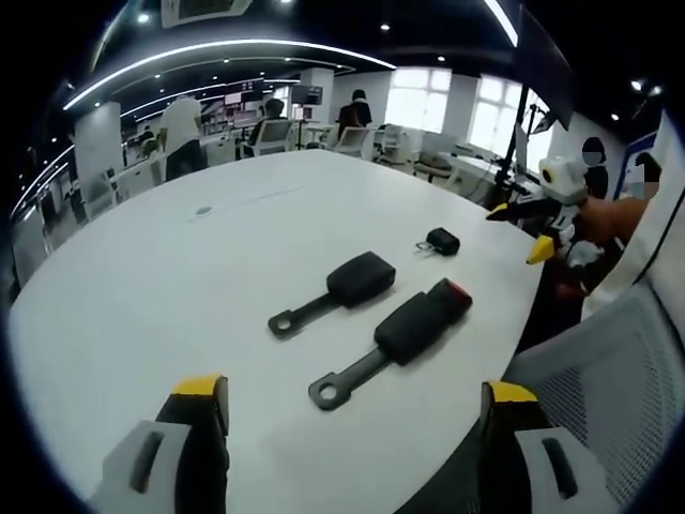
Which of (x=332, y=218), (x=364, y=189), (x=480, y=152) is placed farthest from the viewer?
(x=480, y=152)

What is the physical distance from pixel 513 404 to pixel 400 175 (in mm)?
777

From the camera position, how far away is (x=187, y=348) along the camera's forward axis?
17.9 cm

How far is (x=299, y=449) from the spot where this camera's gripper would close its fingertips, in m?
0.09

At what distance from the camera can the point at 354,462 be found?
129 mm

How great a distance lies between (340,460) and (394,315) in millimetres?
145

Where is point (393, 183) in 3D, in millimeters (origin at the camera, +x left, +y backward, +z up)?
(-121, -626, 264)

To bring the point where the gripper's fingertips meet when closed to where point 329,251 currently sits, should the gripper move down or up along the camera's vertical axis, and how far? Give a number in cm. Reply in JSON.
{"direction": "up", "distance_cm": 9.1}

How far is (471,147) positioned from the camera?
10.862 feet

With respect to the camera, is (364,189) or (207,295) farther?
(364,189)

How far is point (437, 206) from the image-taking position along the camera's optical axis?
534mm

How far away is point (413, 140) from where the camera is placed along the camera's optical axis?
3.60 m

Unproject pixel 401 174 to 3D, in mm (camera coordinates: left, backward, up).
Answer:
(-176, -738, 351)

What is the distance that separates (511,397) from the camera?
72 mm

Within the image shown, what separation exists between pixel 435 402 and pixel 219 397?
0.578 ft

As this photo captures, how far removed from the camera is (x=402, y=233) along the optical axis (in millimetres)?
395

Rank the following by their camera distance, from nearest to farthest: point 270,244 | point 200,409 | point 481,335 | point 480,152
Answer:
1. point 200,409
2. point 481,335
3. point 270,244
4. point 480,152

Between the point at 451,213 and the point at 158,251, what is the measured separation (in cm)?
62.7

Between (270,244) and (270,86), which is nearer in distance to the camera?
(270,244)

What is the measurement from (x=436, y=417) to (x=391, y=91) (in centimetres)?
547.8

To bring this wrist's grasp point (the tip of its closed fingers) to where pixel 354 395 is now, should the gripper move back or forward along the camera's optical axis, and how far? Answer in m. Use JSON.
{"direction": "forward", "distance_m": 0.060}

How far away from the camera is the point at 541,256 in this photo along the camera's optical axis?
0.714 ft

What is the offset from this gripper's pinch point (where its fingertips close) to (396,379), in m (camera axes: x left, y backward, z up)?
(-0.037, -0.075, -0.040)

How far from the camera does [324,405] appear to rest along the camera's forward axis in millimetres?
163

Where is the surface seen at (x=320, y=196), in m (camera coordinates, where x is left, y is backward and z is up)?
(0.072, -0.490, 0.173)

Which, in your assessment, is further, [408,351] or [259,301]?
[259,301]

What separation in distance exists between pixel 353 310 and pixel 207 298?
0.18 meters
